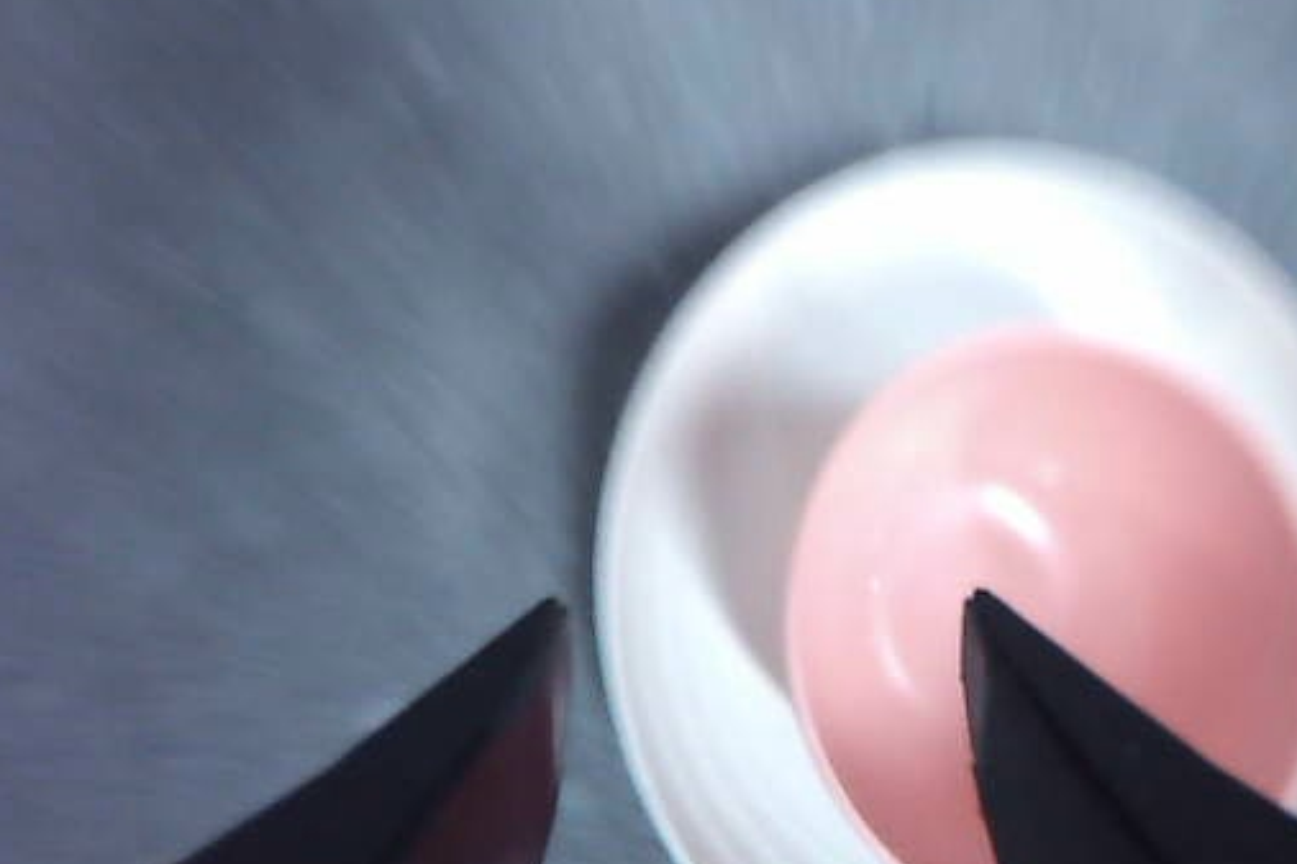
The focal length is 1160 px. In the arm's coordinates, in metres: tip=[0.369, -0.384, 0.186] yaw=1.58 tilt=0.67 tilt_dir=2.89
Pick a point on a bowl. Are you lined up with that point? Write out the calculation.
Bowl: at (1085, 555)
Spot straight below the gripper: (653, 663)
Error right in the image ≈ 0.109 m
Error up in the image ≈ 0.027 m
Image right, in the arm's axes = (cos(yaw), sin(yaw)) = (cos(1.58), sin(1.58)) = (-0.009, 1.000)
Image up, in the arm's axes = (-sin(yaw), cos(yaw)) = (-1.000, -0.009)
Move = error right · image right + error up · image up = 0.109 · (-0.009, 1.000) + 0.027 · (-1.000, -0.009) = (-0.028, 0.109) m
New position = tip + move = (0.369, -0.384) + (-0.028, 0.109) = (0.341, -0.275) m
Distance to move = √((-0.028)² + 0.109²) = 0.113 m
Lined up (within 0.02 m)? 0.113 ≥ 0.02, so no
